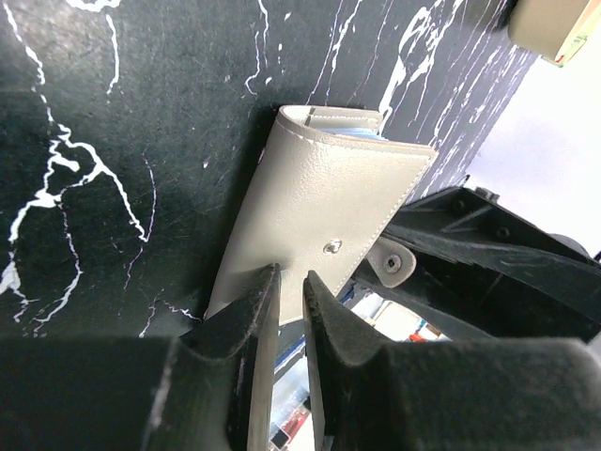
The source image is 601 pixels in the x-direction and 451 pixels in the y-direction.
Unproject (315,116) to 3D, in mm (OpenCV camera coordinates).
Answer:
(7, -38, 125)

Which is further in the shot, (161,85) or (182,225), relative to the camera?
(182,225)

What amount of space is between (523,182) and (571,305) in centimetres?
57.0

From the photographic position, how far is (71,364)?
0.033 m

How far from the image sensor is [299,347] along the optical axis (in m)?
0.351

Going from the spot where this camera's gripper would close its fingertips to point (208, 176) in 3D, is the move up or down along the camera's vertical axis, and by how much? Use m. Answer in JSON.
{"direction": "up", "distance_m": 0.034}

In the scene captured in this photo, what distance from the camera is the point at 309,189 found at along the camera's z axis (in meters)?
0.119

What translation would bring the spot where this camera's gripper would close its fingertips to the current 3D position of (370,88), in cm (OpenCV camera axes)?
(3.5, -7.9, 0.8)

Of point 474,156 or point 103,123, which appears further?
point 474,156

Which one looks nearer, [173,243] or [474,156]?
[173,243]

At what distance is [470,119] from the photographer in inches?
15.69

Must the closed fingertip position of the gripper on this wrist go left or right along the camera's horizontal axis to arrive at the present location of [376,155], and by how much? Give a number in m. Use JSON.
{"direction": "right", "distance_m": 0.029}

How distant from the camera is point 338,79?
0.132 meters

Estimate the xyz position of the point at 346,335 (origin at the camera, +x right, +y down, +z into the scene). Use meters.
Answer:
(0.011, 0.023, 0.080)

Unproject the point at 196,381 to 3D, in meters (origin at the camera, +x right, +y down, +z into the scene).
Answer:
(-0.012, 0.019, 0.045)

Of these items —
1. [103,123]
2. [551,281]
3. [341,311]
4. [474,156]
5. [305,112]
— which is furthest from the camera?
[474,156]

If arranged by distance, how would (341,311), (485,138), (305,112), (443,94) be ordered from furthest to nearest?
(485,138) > (443,94) > (305,112) > (341,311)

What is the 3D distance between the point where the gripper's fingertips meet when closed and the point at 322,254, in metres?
0.017

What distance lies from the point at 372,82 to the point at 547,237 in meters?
0.125

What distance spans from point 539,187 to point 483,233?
0.552 metres

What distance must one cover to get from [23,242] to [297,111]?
0.081m

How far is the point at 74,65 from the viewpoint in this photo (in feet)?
0.202

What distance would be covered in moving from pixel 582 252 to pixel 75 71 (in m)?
0.234

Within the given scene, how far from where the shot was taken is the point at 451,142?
0.385m

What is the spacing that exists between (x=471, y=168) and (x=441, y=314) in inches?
23.37

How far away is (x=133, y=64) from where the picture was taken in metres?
0.070

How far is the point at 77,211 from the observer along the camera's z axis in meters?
0.078
